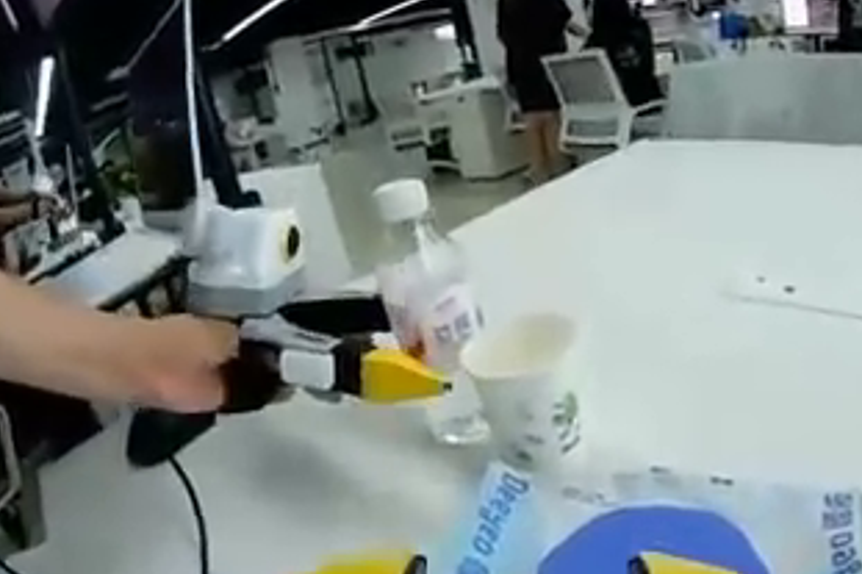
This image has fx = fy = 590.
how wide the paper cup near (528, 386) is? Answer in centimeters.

5.3 cm

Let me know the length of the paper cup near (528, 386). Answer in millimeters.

92 mm

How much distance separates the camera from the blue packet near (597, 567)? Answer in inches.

10.4 in

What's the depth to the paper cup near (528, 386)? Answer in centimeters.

30.9 cm

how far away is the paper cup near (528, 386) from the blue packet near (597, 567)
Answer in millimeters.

101 mm

